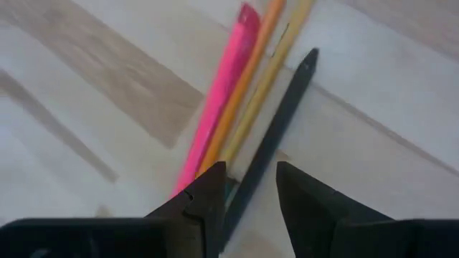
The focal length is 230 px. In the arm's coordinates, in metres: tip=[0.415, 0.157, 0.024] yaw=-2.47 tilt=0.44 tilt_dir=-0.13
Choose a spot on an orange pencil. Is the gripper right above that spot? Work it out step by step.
Orange pencil: at (251, 72)
Spot straight below the gripper: (264, 158)
Offset right in the picture ≈ -0.009 m
Offset up in the picture ≈ 0.053 m
Picture right, in the arm's axes = (cos(yaw), sin(yaw)) = (cos(-2.47), sin(-2.47)) = (-0.783, -0.622)
Picture up, in the arm's axes = (-sin(yaw), cos(yaw)) = (0.622, -0.783)
Move = offset right · picture right + offset up · picture up = -0.009 · (-0.783, -0.622) + 0.053 · (0.622, -0.783) = (0.040, -0.036) m
Target = tip + move = (0.415, 0.157) + (0.040, -0.036) = (0.455, 0.121) m
Distance to move = √(0.040² + (-0.036)²) = 0.054 m
Lined up (within 0.02 m)? 0.054 ≥ 0.02, so no
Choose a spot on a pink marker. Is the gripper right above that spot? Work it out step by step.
Pink marker: at (219, 107)
Spot straight below the gripper: (264, 158)
Offset right in the picture ≈ -0.029 m
Offset up in the picture ≈ 0.032 m
Picture right, in the arm's axes = (cos(yaw), sin(yaw)) = (cos(-2.47), sin(-2.47)) = (-0.783, -0.622)
Picture up, in the arm's axes = (-sin(yaw), cos(yaw)) = (0.622, -0.783)
Move = offset right · picture right + offset up · picture up = -0.029 · (-0.783, -0.622) + 0.032 · (0.622, -0.783) = (0.043, -0.007) m
Target = tip + move = (0.415, 0.157) + (0.043, -0.007) = (0.458, 0.150) m
Distance to move = √(0.043² + (-0.007)²) = 0.044 m
Lined up (within 0.02 m)? 0.044 ≥ 0.02, so no
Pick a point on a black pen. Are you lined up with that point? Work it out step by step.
Black pen: at (280, 121)
Spot straight below the gripper: (264, 158)
Offset right in the picture ≈ 0.009 m
Offset up in the picture ≈ 0.022 m
Picture right, in the arm's axes = (cos(yaw), sin(yaw)) = (cos(-2.47), sin(-2.47)) = (-0.783, -0.622)
Picture up, in the arm's axes = (-sin(yaw), cos(yaw)) = (0.622, -0.783)
Move = offset right · picture right + offset up · picture up = 0.009 · (-0.783, -0.622) + 0.022 · (0.622, -0.783) = (0.007, -0.023) m
Target = tip + move = (0.415, 0.157) + (0.007, -0.023) = (0.422, 0.134) m
Distance to move = √(0.007² + (-0.023)²) = 0.024 m
Lined up (within 0.02 m)? 0.024 ≥ 0.02, so no
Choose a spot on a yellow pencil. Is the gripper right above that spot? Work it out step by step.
Yellow pencil: at (276, 61)
Spot straight below the gripper: (264, 158)
Offset right in the picture ≈ 0.006 m
Offset up in the picture ≈ 0.059 m
Picture right, in the arm's axes = (cos(yaw), sin(yaw)) = (cos(-2.47), sin(-2.47)) = (-0.783, -0.622)
Picture up, in the arm's axes = (-sin(yaw), cos(yaw)) = (0.622, -0.783)
Move = offset right · picture right + offset up · picture up = 0.006 · (-0.783, -0.622) + 0.059 · (0.622, -0.783) = (0.032, -0.050) m
Target = tip + move = (0.415, 0.157) + (0.032, -0.050) = (0.447, 0.107) m
Distance to move = √(0.032² + (-0.050)²) = 0.059 m
Lined up (within 0.02 m)? 0.059 ≥ 0.02, so no
